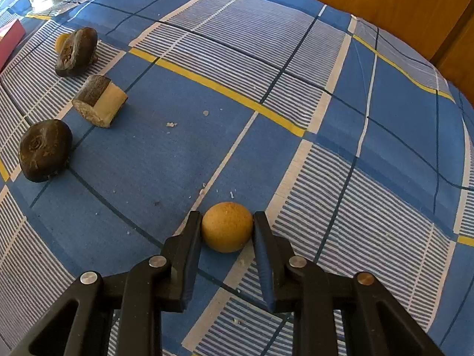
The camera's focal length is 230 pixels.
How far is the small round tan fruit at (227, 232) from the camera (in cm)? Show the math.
Actual size: about 2.6 cm
Endpoints: (227, 201), (227, 253)
Size in the image = 253 - 201 = 52 px
Depth = focal length * actual size / size in the image = 230 * 2.6 / 52 = 11.5 cm
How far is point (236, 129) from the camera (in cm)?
14.7
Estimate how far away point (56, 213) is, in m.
0.115
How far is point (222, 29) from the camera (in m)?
0.191
